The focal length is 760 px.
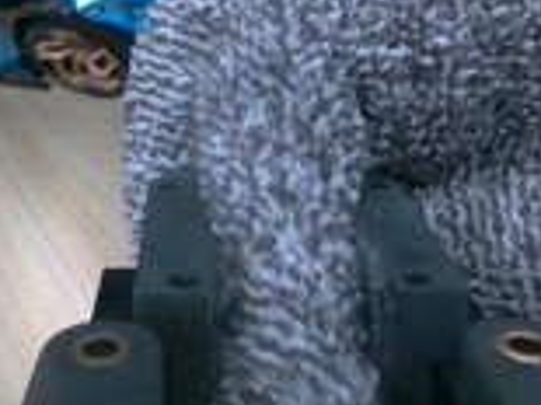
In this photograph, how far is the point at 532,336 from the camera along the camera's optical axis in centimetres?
7.5

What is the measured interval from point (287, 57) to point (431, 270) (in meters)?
0.035

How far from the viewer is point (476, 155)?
0.375 feet

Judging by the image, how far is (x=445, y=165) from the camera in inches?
4.48

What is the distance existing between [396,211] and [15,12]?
0.248 feet

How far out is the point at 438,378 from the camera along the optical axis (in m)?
0.077

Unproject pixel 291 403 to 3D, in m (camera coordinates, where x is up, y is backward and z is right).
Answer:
(-0.020, -0.077, 0.002)

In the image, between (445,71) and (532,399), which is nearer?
(532,399)

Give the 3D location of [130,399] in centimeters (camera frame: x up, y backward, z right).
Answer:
(-1.6, -6.2, -1.2)

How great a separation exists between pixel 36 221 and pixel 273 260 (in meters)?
0.126

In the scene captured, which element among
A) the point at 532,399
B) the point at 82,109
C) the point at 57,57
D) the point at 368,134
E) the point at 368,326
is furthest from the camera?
the point at 82,109

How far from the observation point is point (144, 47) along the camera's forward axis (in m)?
0.108

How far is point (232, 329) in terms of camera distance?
0.083 meters

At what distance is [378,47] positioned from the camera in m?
0.100

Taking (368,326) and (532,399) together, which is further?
(368,326)

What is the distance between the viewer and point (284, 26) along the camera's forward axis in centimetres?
10.2

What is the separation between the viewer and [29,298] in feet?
0.612

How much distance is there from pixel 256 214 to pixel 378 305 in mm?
18

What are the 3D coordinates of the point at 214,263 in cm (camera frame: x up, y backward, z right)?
(-0.6, -8.1, -0.6)

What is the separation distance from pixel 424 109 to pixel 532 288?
27mm

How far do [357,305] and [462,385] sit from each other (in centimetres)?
1.7

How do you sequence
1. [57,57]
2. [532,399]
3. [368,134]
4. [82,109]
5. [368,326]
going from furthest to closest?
[82,109] > [57,57] > [368,134] > [368,326] > [532,399]

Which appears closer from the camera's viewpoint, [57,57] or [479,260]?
[479,260]
